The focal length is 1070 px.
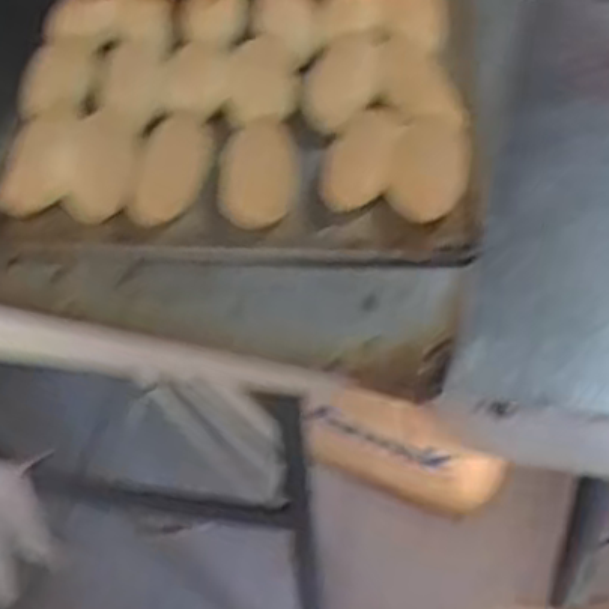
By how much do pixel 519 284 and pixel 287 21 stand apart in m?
0.282

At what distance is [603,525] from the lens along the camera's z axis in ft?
2.750

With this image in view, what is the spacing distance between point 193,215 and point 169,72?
0.516 ft

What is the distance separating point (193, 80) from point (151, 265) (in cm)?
18.4

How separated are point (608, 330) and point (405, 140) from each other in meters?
0.170

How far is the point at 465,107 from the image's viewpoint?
702mm

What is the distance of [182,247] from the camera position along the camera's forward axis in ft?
2.195

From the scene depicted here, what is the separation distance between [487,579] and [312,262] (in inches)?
23.73

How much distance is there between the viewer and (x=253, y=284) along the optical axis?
641 millimetres

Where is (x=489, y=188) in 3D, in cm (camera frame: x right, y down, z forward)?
(11.6, -7.3, 68.0)

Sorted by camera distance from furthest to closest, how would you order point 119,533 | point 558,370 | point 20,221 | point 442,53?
point 119,533
point 442,53
point 20,221
point 558,370

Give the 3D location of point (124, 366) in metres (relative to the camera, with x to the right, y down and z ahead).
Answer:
(-0.109, 0.037, 0.646)

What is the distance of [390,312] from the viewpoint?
0.621 meters

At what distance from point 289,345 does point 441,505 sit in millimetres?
717

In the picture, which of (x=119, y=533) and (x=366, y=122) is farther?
(x=119, y=533)

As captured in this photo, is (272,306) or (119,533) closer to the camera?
(272,306)

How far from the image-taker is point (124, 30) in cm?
80.9

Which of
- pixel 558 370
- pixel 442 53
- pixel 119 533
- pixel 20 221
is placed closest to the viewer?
pixel 558 370

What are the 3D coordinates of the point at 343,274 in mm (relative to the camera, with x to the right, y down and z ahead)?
(23, -18, 642)

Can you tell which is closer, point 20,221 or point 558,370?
point 558,370

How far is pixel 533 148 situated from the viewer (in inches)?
27.65

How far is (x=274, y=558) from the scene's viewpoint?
123.0cm

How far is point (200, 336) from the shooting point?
0.619 meters
